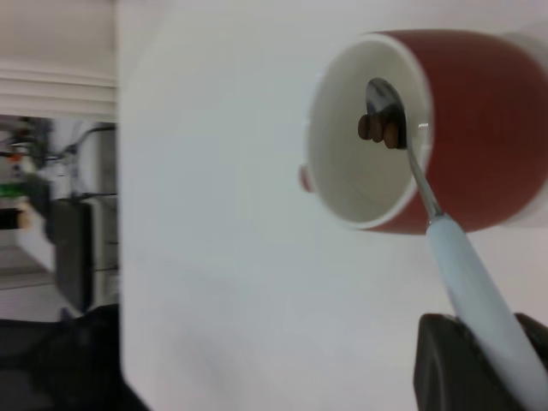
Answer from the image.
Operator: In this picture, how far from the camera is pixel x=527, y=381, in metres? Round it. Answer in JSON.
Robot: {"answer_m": 0.10}
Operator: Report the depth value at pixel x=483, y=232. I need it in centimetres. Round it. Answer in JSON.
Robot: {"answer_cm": 27}
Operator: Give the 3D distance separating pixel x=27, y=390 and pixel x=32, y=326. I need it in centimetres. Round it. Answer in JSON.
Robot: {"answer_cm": 24}
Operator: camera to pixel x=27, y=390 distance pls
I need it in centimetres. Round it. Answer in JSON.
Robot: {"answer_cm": 201}
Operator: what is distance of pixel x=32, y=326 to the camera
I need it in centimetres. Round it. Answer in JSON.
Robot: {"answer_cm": 209}
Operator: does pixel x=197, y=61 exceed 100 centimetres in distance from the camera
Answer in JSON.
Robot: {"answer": false}
